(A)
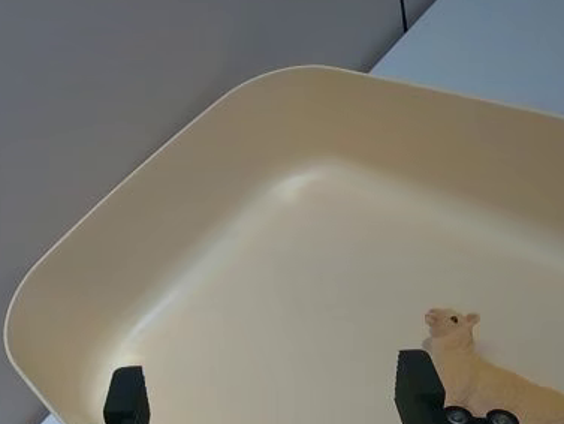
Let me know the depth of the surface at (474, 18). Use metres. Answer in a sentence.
The depth of the surface at (474, 18) is 0.535 meters.
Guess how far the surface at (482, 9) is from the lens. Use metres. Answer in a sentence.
From the lens, the surface at (482, 9) is about 0.542 meters away.
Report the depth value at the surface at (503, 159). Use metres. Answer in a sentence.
The image puts the surface at (503, 159) at a depth of 0.318 meters.
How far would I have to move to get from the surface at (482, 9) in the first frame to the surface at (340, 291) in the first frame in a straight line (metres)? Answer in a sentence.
The straight-line distance between the surface at (482, 9) in the first frame and the surface at (340, 291) in the first frame is 0.327 meters.
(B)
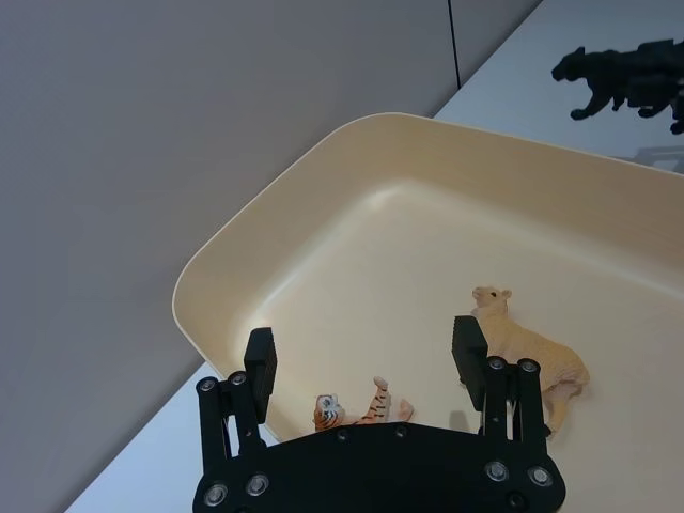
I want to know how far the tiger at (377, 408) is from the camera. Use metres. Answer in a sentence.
From the lens, the tiger at (377, 408) is about 0.276 meters away.
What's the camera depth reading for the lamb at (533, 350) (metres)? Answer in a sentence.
Seen from the camera, the lamb at (533, 350) lies at a depth of 0.246 meters.
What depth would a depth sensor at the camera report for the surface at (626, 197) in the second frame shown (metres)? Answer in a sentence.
The surface at (626, 197) in the second frame shown lies at roughly 0.262 meters from the camera.
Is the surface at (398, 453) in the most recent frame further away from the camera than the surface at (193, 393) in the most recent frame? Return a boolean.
False
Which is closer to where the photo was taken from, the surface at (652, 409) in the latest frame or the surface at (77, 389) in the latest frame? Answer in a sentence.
Between the surface at (77, 389) in the latest frame and the surface at (652, 409) in the latest frame, the nearer to the camera turns out to be the surface at (652, 409) in the latest frame.
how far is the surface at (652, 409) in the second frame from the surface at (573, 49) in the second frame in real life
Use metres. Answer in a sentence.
The segment joining the surface at (573, 49) in the second frame and the surface at (652, 409) in the second frame has a length of 0.446 meters.
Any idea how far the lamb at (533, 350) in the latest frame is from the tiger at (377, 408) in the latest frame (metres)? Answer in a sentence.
From the lamb at (533, 350) in the latest frame to the tiger at (377, 408) in the latest frame it is 0.105 meters.
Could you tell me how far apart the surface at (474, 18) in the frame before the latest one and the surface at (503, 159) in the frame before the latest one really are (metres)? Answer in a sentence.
The distance separating the surface at (474, 18) in the frame before the latest one and the surface at (503, 159) in the frame before the latest one is roughly 0.263 meters.
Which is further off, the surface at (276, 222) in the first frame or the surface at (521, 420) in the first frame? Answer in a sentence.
Comparing how far the surface at (276, 222) in the first frame and the surface at (521, 420) in the first frame are from the camera, the farther is the surface at (276, 222) in the first frame.
